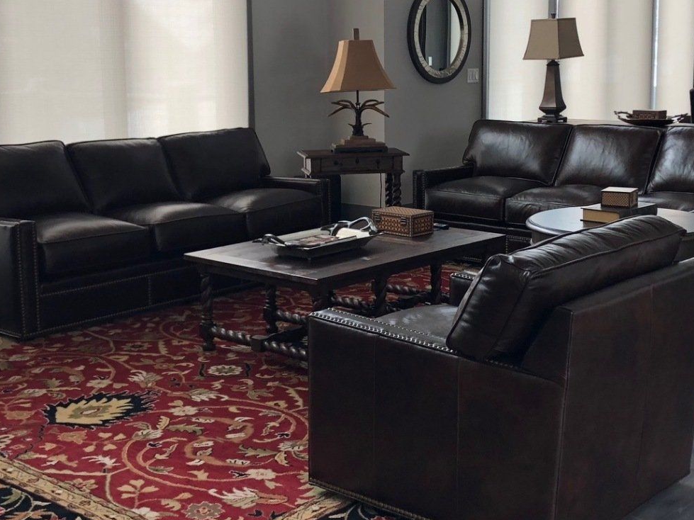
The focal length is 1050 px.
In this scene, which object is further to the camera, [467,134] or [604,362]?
[467,134]

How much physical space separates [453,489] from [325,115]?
5039 mm

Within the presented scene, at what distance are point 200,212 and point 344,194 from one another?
229 cm

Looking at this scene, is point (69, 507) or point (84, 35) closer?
point (69, 507)

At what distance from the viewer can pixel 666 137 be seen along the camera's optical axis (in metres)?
6.26

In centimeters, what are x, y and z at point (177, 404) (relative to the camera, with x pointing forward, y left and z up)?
(399, 63, -54)

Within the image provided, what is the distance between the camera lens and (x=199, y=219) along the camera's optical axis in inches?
214

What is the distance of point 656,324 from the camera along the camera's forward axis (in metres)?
2.82

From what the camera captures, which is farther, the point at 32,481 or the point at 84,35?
the point at 84,35

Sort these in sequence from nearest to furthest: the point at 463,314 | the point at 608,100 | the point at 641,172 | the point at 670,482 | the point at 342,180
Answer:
1. the point at 463,314
2. the point at 670,482
3. the point at 641,172
4. the point at 342,180
5. the point at 608,100

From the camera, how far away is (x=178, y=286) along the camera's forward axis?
540 centimetres

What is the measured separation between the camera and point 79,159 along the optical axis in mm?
5702

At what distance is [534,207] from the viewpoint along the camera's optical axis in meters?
5.99

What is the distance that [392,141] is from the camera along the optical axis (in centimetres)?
728

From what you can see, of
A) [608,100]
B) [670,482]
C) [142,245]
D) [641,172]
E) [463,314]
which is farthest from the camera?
[608,100]

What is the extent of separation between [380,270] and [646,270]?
59.6 inches

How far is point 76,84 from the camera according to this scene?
239 inches

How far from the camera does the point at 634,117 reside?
706 cm

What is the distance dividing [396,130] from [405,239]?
8.99 feet

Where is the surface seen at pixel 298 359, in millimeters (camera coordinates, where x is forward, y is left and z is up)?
(4322, 194, -402)

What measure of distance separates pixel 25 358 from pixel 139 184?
149 centimetres

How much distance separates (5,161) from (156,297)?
1.03m

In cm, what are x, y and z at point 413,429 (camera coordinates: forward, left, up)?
(283, -18, -45)
